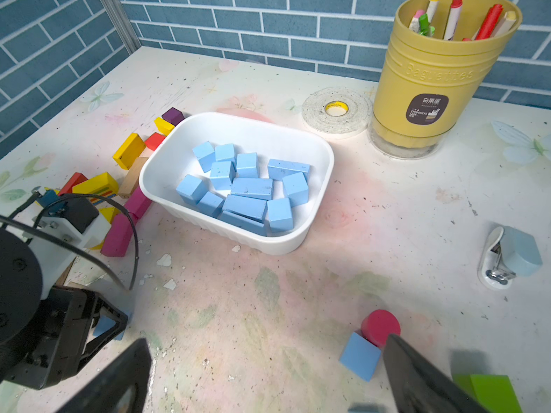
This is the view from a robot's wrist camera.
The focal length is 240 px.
| in-plane offset from the gripper axis to the white tub located at (249, 128) | 2.2cm left, 3.1cm up |
| in-hand camera vertical offset from the tool axis to the loose blue cube located at (360, 361) | 13.8cm down |
| end effector advance needed to reach the loose blue cube located at (360, 361) | 8.4cm |
| the white tub located at (249, 128) forward offset from fingertips along the gripper's axis | 32.0cm |
| sideways move to the loose blue cube located at (360, 361) | 9.5cm right |
